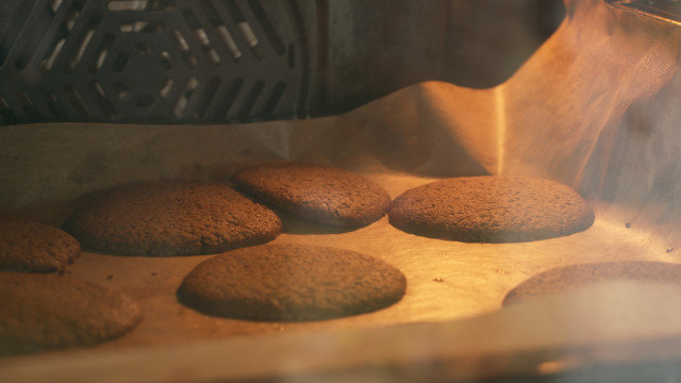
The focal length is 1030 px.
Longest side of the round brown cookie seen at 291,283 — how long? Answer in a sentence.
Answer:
The length of the round brown cookie seen at 291,283 is about 3.3 inches.
